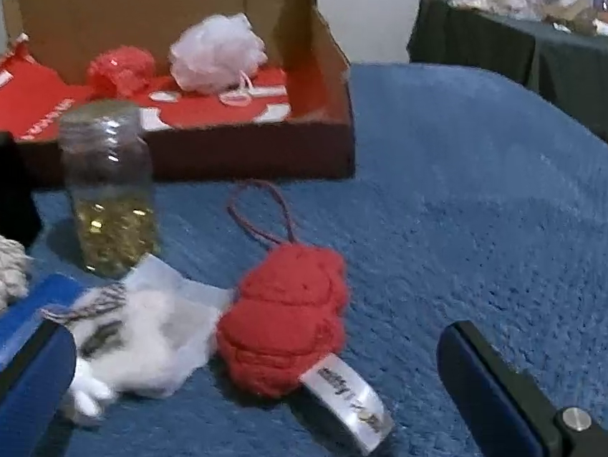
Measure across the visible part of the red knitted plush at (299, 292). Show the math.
True size: about 4.0 cm
Endpoints: (238, 287), (348, 297)
Apparent size = sqrt((348 - 238)^2 + (297 - 287)^2) = 110 px
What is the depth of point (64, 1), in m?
0.446
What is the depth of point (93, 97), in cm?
44.7
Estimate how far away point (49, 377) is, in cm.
9.1
